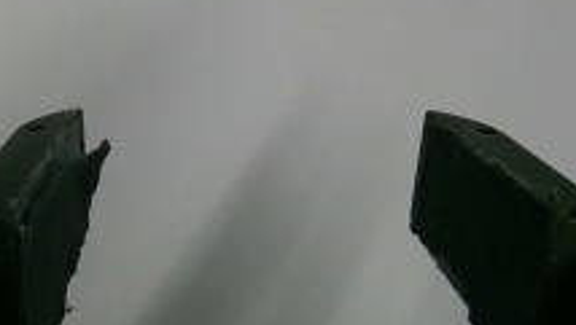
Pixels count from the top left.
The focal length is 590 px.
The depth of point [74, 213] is 3.5 in.
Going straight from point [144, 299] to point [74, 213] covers 2.6 in.
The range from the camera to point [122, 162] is 6.3 in.
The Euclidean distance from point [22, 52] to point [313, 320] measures 4.5 in.
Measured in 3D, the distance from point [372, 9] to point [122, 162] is 3.8 in.
